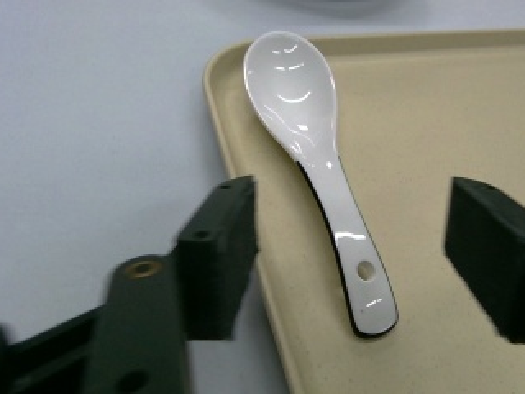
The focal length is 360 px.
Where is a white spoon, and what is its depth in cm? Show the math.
Location: (289, 77)
Edges: (267, 33), (397, 323)
Span in the image = √((397 − 267)² + (323 − 33)²) = 318 px
True span ≈ 13.3 cm
Depth = focal length × true span / span in the image = 360 × 13.3 / 318 = 15.1 cm
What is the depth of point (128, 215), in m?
0.131
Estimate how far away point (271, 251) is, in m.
0.131
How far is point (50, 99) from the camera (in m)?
0.155
